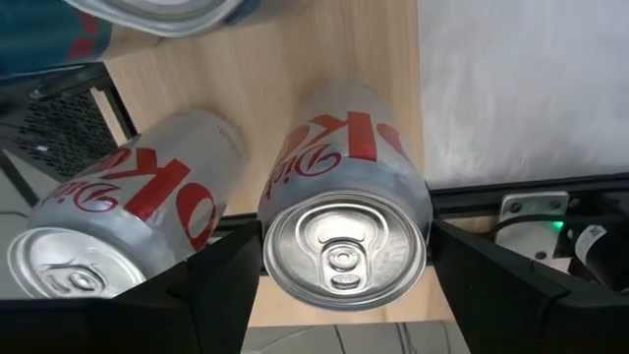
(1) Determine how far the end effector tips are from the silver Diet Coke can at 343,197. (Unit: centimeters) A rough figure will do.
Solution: 2 cm
